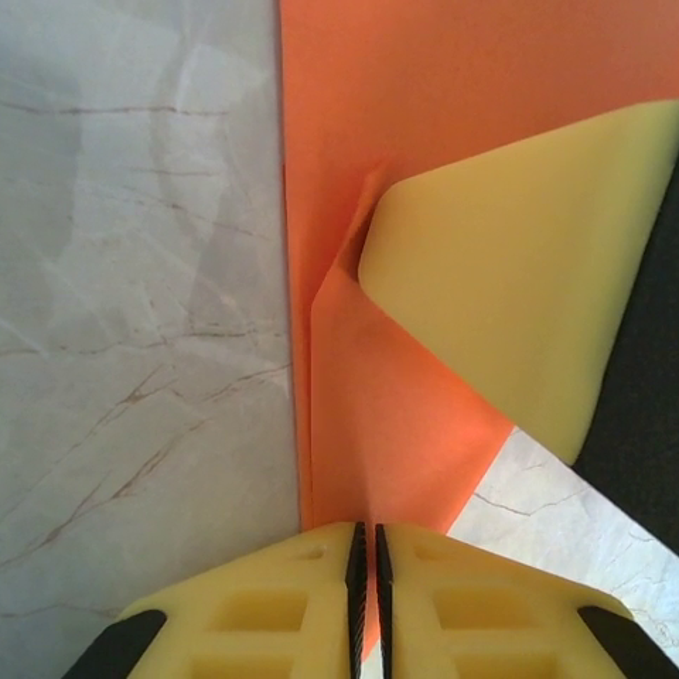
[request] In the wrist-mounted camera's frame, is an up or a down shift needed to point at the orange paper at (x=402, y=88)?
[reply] up
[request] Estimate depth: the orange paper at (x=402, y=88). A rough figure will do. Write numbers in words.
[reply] eight centimetres
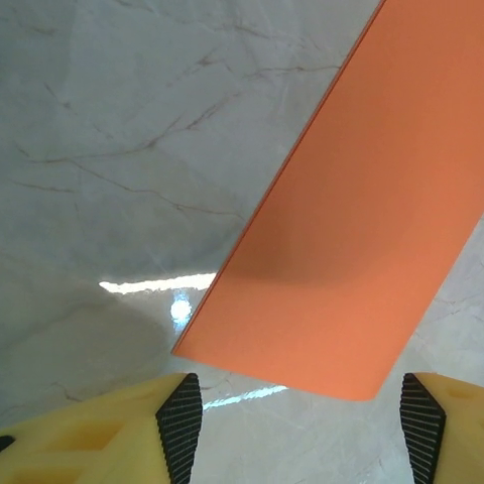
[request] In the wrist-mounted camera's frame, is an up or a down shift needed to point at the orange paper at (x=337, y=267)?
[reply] up
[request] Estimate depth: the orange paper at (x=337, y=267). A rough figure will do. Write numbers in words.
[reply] twelve centimetres
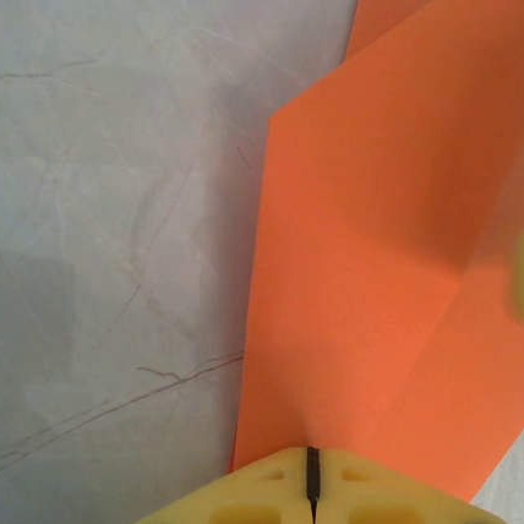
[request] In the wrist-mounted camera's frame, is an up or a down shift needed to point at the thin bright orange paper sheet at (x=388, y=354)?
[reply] up
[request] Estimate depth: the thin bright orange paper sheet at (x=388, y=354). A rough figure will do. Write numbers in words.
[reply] eleven centimetres
